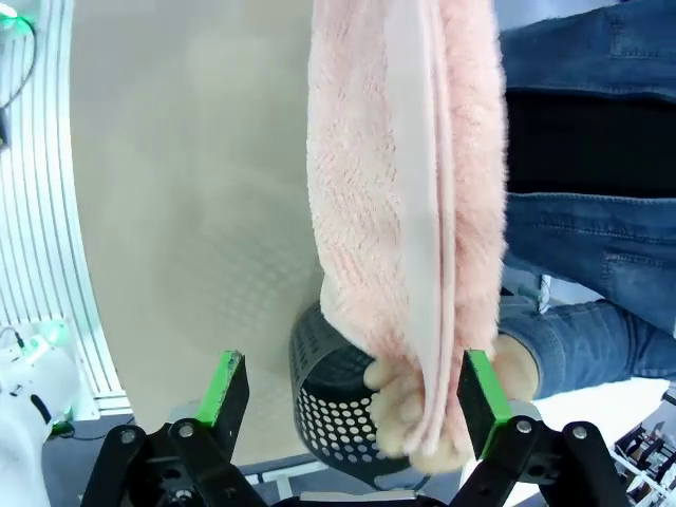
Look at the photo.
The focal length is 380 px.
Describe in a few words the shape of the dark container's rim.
Round and curved
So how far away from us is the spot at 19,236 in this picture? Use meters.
0.569 metres
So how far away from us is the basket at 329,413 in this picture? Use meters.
0.591 metres
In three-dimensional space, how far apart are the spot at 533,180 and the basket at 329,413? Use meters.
0.466 metres
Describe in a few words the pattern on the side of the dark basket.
Rows of small holes
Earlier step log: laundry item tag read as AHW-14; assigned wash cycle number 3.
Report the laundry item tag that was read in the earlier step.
The laundry item tag was read as AHW-14.
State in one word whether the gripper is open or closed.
Open
